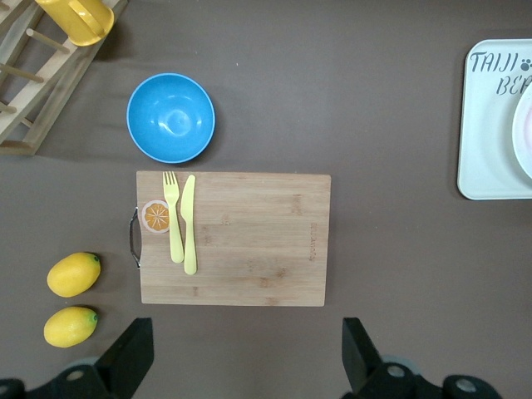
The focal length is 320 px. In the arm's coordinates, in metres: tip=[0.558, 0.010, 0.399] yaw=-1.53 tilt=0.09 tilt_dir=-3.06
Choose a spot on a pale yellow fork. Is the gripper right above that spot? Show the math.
Pale yellow fork: at (170, 186)
Where the gripper would land: (261, 198)
Error right in the picture ≈ -0.152 m
Error up in the picture ≈ 0.025 m
Picture right, in the arm's axes = (cos(yaw), sin(yaw)) = (cos(-1.53), sin(-1.53)) = (0.041, -0.999)
Picture up, in the arm's axes = (-sin(yaw), cos(yaw)) = (0.999, 0.041)
Move = error right × picture right + error up × picture up = -0.152 × (0.041, -0.999) + 0.025 × (0.999, 0.041) = (0.019, 0.153) m
New position = tip + move = (0.558, 0.010) + (0.019, 0.153) = (0.577, 0.163) m
Distance to move = √(0.019² + 0.153²) = 0.154 m
Lined up (within 0.02 m)? 0.154 ≥ 0.02, so no
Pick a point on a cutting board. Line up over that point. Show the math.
Cutting board: at (261, 224)
Where the gripper would land: (261, 198)
Error right in the picture ≈ -0.002 m
Error up in the picture ≈ -0.044 m
Picture right, in the arm's axes = (cos(yaw), sin(yaw)) = (cos(-1.53), sin(-1.53)) = (0.041, -0.999)
Picture up, in the arm's axes = (-sin(yaw), cos(yaw)) = (0.999, 0.041)
Move = error right × picture right + error up × picture up = -0.002 × (0.041, -0.999) + (-0.044) × (0.999, 0.041) = (-0.044, 0.000) m
New position = tip + move = (0.558, 0.010) + (-0.044, 0.000) = (0.514, 0.010) m
Distance to move = √((-0.044)² + 0.000²) = 0.044 m
Lined up already (within 0.02 m)? 0.044 ≥ 0.02, so no
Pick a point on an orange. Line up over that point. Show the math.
Orange: at (155, 218)
Where the gripper would land: (261, 198)
Error right in the picture ≈ -0.182 m
Error up in the picture ≈ -0.029 m
Picture right, in the arm's axes = (cos(yaw), sin(yaw)) = (cos(-1.53), sin(-1.53)) = (0.041, -0.999)
Picture up, in the arm's axes = (-sin(yaw), cos(yaw)) = (0.999, 0.041)
Move = error right × picture right + error up × picture up = -0.182 × (0.041, -0.999) + (-0.029) × (0.999, 0.041) = (-0.036, 0.181) m
New position = tip + move = (0.558, 0.010) + (-0.036, 0.181) = (0.522, 0.191) m
Distance to move = √((-0.036)² + 0.181²) = 0.185 m
Lined up already (within 0.02 m)? 0.185 ≥ 0.02, so no
